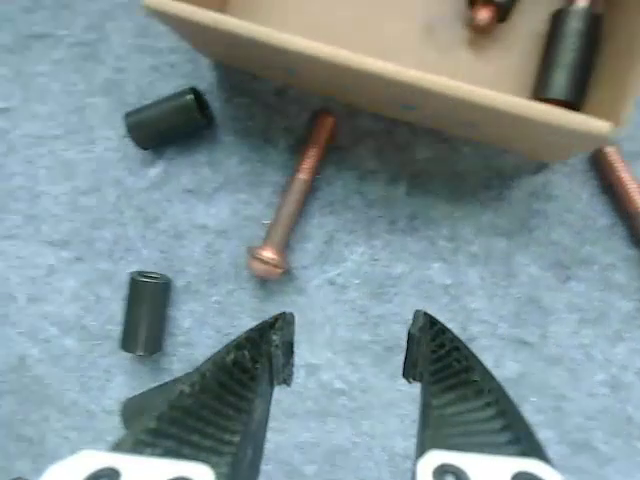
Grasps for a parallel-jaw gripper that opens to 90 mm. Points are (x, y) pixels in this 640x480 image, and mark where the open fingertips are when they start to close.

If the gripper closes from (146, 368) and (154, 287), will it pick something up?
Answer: No

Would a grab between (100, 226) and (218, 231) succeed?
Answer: No

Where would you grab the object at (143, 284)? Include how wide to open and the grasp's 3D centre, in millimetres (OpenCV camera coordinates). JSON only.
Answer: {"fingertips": [[115, 302], [192, 318]], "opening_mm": 38, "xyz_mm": [-81, 32, 206]}

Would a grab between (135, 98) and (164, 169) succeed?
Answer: Yes

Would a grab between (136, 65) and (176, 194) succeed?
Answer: Yes

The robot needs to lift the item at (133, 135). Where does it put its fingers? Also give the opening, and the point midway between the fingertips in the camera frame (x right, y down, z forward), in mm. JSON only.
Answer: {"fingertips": [[133, 60], [216, 189]], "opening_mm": 70, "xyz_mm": [-70, -52, 201]}

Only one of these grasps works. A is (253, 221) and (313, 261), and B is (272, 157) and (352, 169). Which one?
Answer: A

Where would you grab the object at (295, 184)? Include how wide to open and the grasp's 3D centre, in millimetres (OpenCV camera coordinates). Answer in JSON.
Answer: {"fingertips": [[264, 181], [333, 205]], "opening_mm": 32, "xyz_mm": [-14, -20, 193]}

